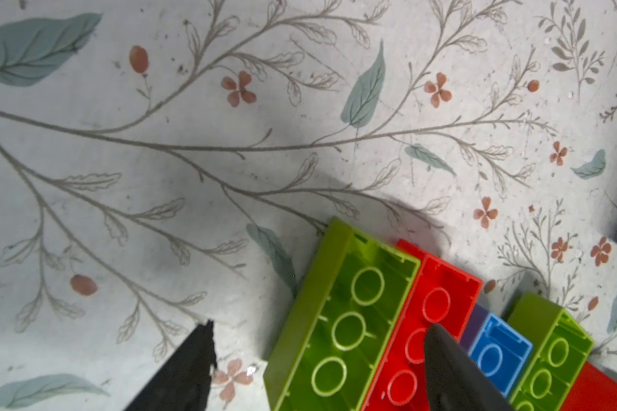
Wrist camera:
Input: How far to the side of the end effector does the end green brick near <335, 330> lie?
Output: right by 7 mm
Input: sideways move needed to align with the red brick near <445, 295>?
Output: right by 51 mm
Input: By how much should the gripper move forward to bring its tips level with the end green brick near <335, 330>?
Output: roughly 16 mm
